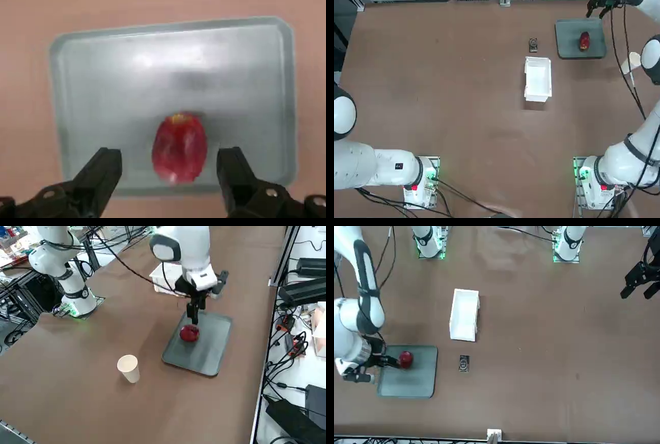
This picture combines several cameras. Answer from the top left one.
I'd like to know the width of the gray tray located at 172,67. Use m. about 0.255 meters
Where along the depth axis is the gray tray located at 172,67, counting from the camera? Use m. about 0.328 meters
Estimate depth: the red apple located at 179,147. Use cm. about 26.0 centimeters
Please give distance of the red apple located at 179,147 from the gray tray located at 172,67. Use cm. about 11.9 centimeters
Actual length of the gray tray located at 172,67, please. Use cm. about 36.3 centimeters
